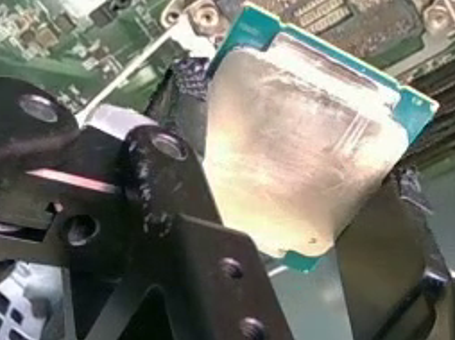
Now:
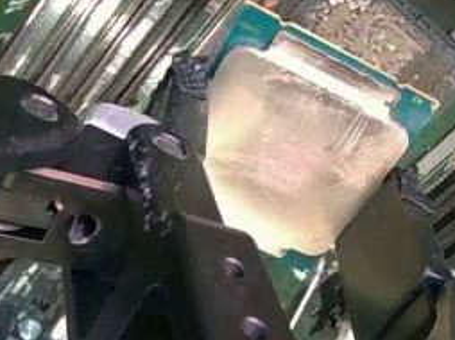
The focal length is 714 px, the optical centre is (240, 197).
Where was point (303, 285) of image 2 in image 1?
hidden
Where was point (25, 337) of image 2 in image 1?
hidden
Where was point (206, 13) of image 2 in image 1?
out of view
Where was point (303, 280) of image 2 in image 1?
hidden
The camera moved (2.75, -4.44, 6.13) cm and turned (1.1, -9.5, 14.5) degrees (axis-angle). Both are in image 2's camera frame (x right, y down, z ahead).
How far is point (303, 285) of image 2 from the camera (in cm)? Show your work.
Match in image 1: hidden, so can't triangulate
Estimated depth: about 23.2 cm
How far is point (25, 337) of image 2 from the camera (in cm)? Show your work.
Match in image 1: hidden, so can't triangulate
Estimated depth: about 24.8 cm
